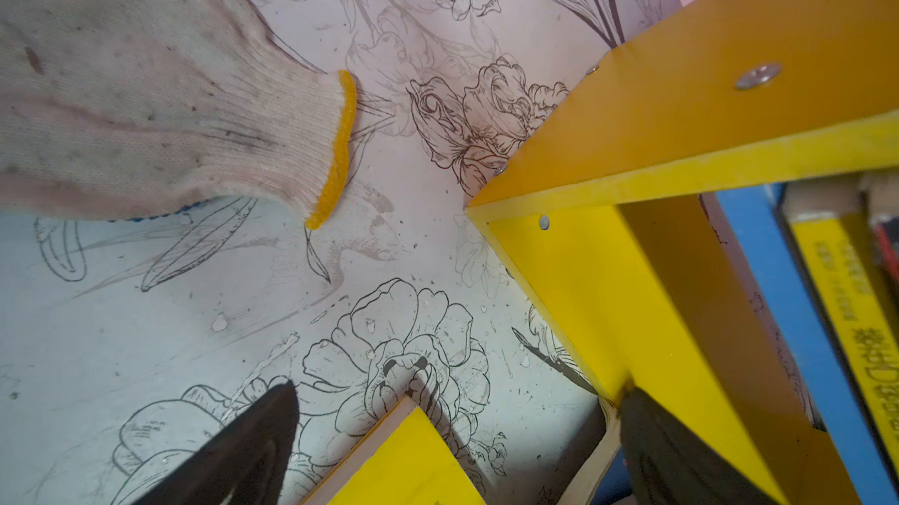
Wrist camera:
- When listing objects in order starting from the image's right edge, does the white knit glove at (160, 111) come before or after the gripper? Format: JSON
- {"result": "after"}
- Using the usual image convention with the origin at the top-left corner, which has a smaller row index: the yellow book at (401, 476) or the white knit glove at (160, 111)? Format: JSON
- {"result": "the white knit glove"}
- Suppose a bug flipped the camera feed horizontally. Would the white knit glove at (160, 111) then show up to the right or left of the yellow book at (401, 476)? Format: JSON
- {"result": "right"}
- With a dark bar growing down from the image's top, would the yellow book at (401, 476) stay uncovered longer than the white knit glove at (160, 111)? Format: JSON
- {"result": "yes"}
